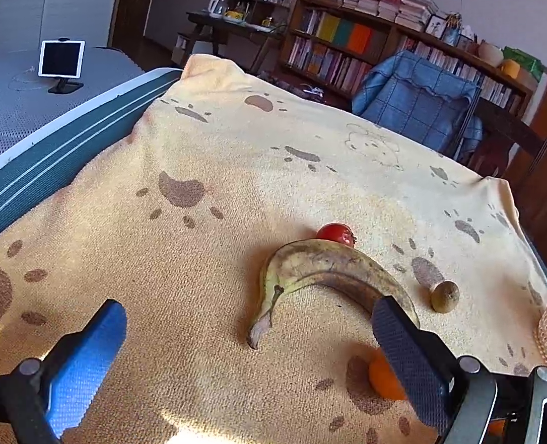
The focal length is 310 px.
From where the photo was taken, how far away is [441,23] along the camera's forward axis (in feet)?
3.93

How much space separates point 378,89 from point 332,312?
4.754 feet

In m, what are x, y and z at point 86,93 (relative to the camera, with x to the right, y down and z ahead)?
(-0.805, -0.557, 1.086)

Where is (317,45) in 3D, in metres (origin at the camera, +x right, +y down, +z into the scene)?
(0.319, -1.187, 1.846)

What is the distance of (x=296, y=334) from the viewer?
0.18m

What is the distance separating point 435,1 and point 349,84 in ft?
2.59

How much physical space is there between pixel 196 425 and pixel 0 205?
209 millimetres

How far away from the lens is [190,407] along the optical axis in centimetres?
12.5

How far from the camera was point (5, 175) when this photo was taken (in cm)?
19.1

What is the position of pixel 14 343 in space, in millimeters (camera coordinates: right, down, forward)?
(-126, 62, 105)

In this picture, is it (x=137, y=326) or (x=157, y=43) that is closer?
(x=137, y=326)

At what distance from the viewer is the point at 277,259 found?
0.19m

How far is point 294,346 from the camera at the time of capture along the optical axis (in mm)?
172

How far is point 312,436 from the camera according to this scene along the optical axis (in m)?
0.13

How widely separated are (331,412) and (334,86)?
1.94 m

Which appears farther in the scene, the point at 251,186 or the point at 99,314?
the point at 251,186

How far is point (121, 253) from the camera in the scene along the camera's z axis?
0.580ft

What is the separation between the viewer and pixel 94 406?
0.346 ft

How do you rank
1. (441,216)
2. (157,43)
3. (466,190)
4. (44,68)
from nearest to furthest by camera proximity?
(441,216) → (466,190) → (44,68) → (157,43)

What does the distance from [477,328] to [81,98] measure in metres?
1.41

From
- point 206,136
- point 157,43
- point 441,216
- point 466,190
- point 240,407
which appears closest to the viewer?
point 240,407

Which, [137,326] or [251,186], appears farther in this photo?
[251,186]

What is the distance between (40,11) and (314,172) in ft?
12.00
